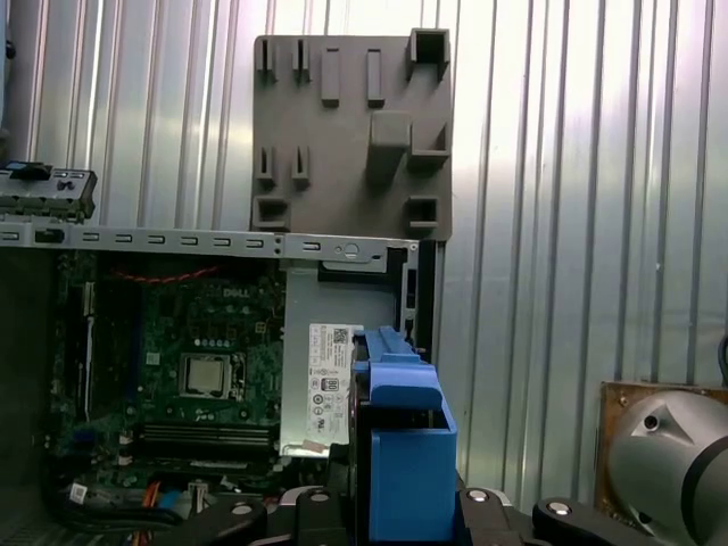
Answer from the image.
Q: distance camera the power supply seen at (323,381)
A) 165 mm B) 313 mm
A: B)
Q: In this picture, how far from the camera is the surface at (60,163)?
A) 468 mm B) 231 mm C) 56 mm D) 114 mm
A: A)
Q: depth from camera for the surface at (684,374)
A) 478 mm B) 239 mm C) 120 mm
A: A)
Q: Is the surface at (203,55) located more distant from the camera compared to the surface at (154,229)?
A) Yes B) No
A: A)
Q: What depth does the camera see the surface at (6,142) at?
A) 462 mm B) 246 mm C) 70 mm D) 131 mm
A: A)
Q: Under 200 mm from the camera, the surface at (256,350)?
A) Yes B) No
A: B)
